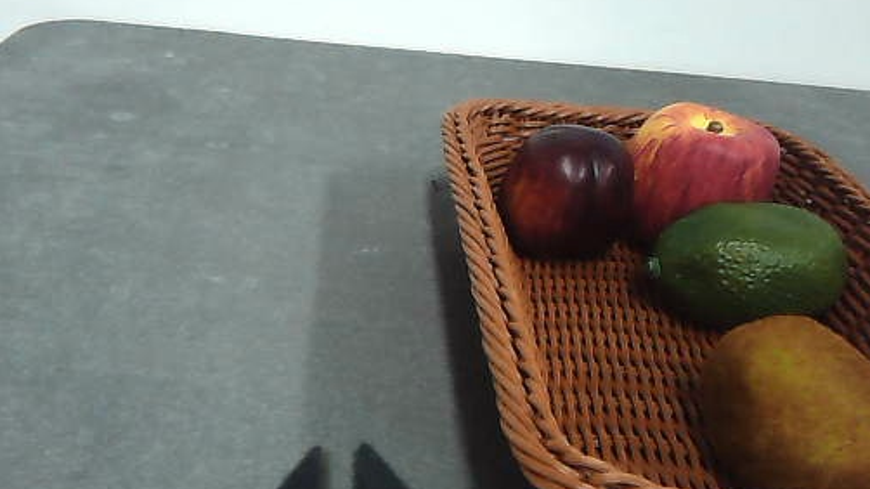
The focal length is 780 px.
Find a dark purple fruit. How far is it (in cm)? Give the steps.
Position in the image: (567, 186)
Edge pixels: (565, 125), (565, 257)
Size in the image = 257 - 125 = 132 px
Real size ≈ 6.3 cm
Depth = focal length · real size / size in the image = 780 · 6.3 / 132 = 37.2 cm
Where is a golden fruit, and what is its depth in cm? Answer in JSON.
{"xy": [798, 410], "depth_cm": 24.7}
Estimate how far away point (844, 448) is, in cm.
23.8
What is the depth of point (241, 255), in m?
0.393
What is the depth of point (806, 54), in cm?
71.3
